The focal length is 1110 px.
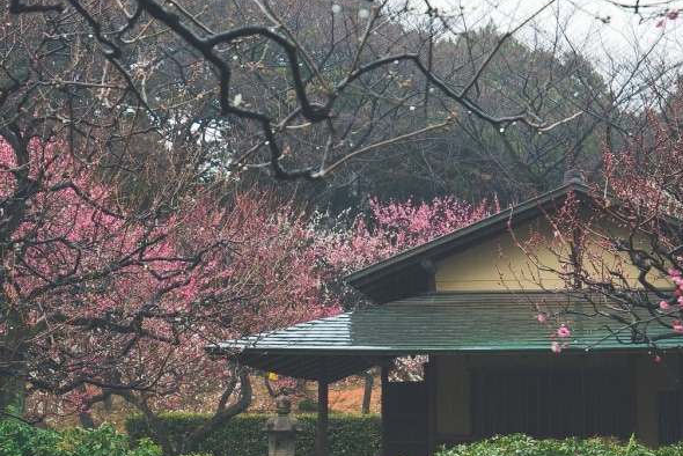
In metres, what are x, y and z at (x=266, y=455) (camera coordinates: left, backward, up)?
(1.50, -22.02, -4.57)

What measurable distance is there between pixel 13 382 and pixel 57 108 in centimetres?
418

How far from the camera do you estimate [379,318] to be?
15704 mm

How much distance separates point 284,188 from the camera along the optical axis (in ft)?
96.3

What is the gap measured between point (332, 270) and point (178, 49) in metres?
7.59

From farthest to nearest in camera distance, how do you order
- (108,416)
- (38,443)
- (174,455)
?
(108,416) → (174,455) → (38,443)

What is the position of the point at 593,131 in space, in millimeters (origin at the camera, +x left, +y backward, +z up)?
(-7194, -31765, 2749)

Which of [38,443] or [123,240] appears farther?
[123,240]

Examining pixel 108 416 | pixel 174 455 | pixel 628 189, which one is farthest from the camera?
pixel 108 416

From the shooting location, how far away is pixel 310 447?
22428 mm

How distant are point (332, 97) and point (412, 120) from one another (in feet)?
94.5

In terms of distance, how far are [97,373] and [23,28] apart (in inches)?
203

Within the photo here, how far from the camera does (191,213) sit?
16.7m

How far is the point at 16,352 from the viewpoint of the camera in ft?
37.1

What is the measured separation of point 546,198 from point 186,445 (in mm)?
9394

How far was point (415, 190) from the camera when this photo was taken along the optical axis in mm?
32971

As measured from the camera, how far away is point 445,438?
1616cm

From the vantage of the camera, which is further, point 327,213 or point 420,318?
point 327,213

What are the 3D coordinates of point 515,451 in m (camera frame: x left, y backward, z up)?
(-1.54, -9.68, -1.98)

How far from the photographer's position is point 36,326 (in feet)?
38.4

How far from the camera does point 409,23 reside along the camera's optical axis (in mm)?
30047

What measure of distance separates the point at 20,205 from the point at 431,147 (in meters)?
21.2
